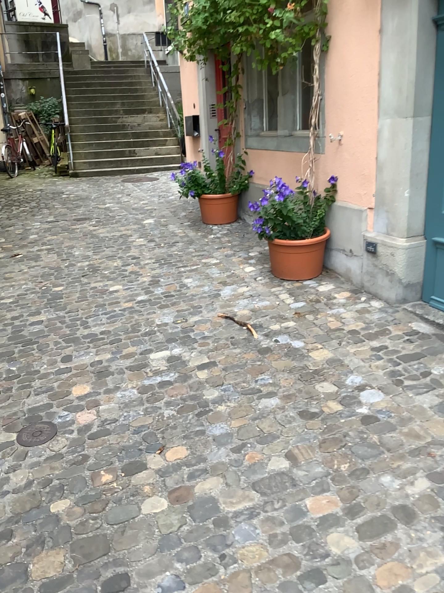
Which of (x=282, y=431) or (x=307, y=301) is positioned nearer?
(x=282, y=431)

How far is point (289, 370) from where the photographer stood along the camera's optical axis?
9.22ft

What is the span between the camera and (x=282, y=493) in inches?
77.5

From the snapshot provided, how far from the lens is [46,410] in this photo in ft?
8.44

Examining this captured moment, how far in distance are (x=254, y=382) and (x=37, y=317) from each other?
1.82m

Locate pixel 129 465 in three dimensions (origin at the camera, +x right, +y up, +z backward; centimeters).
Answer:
(-40, -77, -216)

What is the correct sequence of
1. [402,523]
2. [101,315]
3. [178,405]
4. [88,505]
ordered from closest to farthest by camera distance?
[402,523] < [88,505] < [178,405] < [101,315]

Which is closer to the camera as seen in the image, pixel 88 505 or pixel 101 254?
pixel 88 505

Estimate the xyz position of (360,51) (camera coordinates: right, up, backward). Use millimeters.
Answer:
(966, 1650, -3402)

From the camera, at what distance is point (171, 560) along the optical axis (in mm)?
1712

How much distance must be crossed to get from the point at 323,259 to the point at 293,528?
278cm

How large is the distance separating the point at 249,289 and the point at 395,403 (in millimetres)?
1695

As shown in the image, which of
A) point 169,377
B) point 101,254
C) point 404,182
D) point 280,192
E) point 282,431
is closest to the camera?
point 282,431

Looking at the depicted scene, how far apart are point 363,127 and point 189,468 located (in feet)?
8.64

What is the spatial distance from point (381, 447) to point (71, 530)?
4.36ft

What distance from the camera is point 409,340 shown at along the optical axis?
3.04 metres

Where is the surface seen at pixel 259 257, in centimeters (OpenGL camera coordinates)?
(36, 31, -461)

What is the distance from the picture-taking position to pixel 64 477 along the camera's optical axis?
2113mm

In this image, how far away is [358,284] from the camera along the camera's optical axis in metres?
3.81

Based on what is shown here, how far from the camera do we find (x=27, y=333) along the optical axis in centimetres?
340

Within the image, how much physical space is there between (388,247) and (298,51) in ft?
5.71

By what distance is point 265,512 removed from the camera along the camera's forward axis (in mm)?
1889
